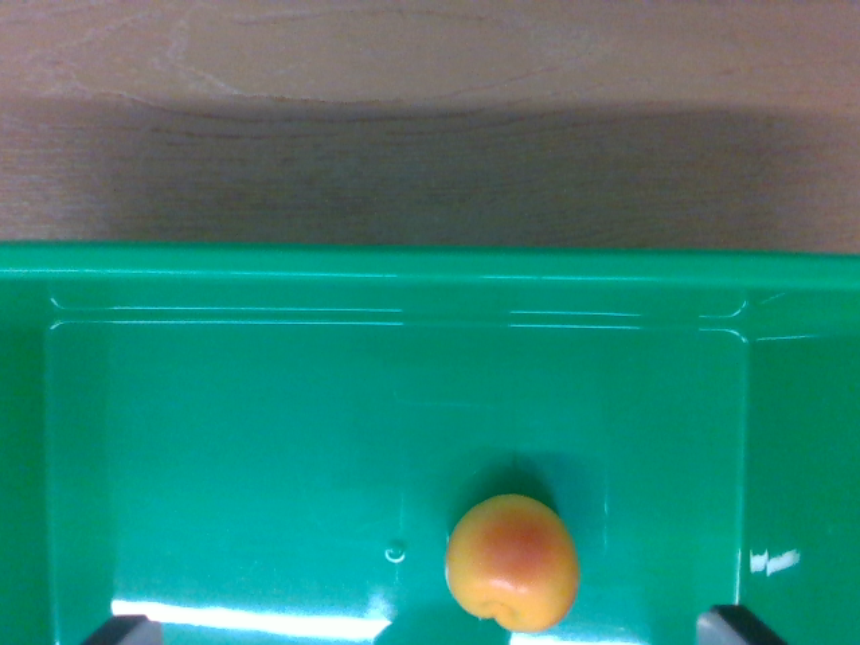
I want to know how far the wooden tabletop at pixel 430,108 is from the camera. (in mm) 403 mm, roughly.
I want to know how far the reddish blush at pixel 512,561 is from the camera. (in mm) 362 mm, roughly.
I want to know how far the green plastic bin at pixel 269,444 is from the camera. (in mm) 413 mm, roughly.
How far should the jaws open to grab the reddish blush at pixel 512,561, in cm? Probably around 3.0 cm.
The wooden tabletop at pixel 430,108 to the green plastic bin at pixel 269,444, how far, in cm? Best guess: 18.5 cm.
